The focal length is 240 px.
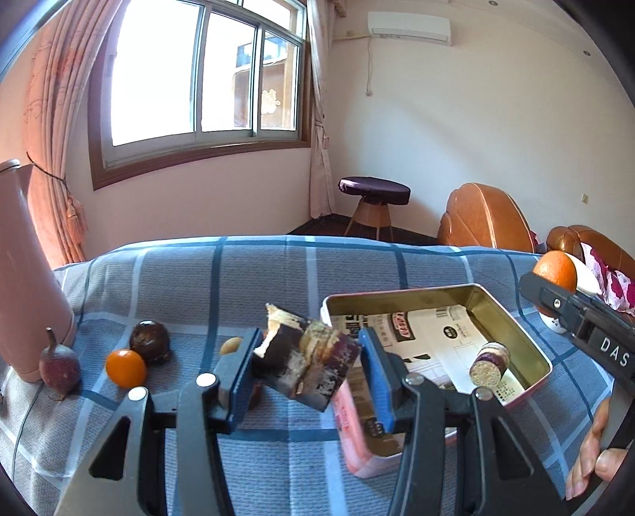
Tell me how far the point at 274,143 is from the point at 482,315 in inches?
69.05

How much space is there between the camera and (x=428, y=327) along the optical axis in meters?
0.245

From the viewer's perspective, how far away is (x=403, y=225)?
7.828 ft

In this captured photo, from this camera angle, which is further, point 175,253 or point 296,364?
point 175,253

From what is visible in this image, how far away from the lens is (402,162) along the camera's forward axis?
208.1cm

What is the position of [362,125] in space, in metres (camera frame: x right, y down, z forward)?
(0.518, -1.440, 2.047)

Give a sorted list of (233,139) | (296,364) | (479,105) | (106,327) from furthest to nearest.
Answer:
(479,105) > (233,139) > (106,327) > (296,364)

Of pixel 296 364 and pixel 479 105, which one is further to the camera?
pixel 479 105

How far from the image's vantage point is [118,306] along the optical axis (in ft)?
0.729

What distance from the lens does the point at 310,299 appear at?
254 mm

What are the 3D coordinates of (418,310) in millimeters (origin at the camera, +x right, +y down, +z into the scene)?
(122, 45, 254)

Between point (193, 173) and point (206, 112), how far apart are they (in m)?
0.420

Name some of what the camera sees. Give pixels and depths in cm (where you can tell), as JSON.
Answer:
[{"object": "stem", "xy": [59, 367]}, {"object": "open tin", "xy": [512, 330], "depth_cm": 19.0}, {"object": "tabletop", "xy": [278, 274], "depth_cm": 25.7}, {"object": "dark round fruit", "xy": [149, 341], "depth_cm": 18.1}, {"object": "small orange fruit", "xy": [126, 367], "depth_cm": 14.9}, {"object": "pink jug", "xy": [24, 278]}]

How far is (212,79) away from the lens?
1.011 meters

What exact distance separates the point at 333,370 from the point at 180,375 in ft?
0.542

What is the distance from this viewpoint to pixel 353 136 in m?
2.136

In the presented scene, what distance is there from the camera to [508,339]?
195 millimetres

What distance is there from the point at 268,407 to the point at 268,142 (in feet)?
5.674
